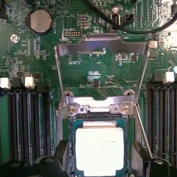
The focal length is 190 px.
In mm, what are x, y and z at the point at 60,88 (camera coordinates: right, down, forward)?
(-26, 0, 171)

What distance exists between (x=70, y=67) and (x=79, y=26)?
0.04 meters

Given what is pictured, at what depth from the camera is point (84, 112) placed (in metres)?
0.17

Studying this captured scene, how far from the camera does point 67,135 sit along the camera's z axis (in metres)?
0.17

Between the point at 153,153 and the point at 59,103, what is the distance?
97mm

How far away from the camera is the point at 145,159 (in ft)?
0.36

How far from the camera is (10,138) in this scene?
6.65 inches

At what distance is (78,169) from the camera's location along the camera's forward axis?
0.541 ft

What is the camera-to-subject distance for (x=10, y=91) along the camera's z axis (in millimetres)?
159

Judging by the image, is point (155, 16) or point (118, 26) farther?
point (155, 16)

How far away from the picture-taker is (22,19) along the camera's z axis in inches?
6.69

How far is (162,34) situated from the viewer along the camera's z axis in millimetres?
171

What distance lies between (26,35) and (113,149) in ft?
0.42

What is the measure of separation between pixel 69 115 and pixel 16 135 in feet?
0.17

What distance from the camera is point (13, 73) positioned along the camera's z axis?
6.72 inches

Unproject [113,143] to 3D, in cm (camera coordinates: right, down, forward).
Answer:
(2.2, 4.8, 16.4)

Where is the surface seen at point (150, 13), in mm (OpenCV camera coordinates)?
(56, -67, 171)

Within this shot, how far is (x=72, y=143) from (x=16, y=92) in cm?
6.7

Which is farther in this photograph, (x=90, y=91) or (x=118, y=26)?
(x=90, y=91)

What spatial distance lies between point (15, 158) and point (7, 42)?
10.7 centimetres

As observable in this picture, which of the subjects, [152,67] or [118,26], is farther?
[152,67]
